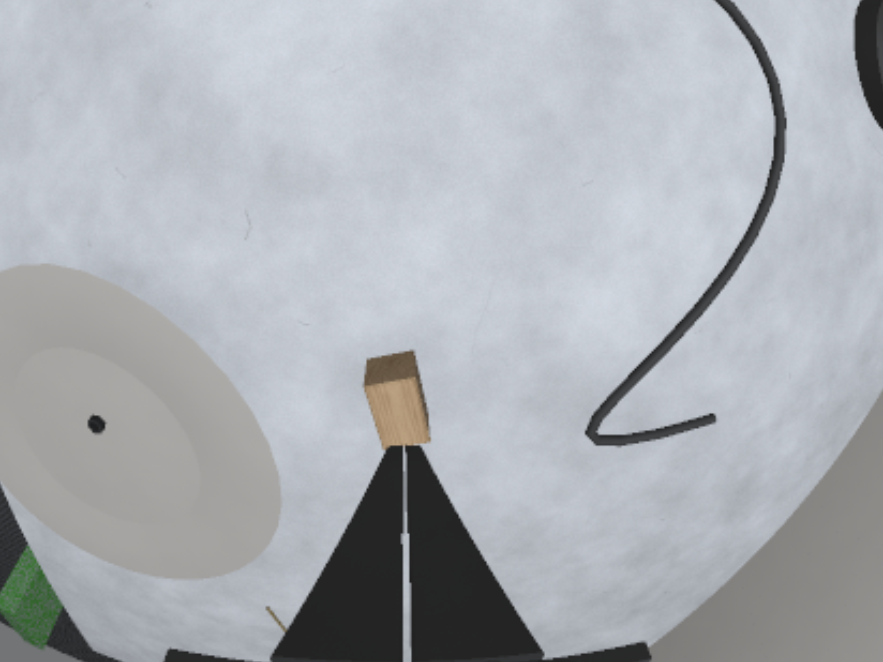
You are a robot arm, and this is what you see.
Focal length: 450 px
What's the offset between my fingertips and the block, per axis of my own frame? Use a full sentence. I'd say 0.3 centimetres to the left, 1.0 centimetres up and 2.2 centimetres forward.
Should the end effector go left or right so it's aligned with the plate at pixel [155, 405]? Tell me briefly. Left.
In this image, how far are the gripper's fingertips from the spot at pixel [391, 93]? Tell me briefly. I'd put it at 13.6 centimetres.
Q: in the tool frame, how should the end effector translate to align with the spot at pixel [667, 13]? Tell me briefly. About 10.5 centimetres to the right and 18.0 centimetres up.
The spot at pixel [275, 155] — how much sideways and how much up or down to line up? Tell me briefly. I'd say 5.0 centimetres to the left and 10.7 centimetres up.
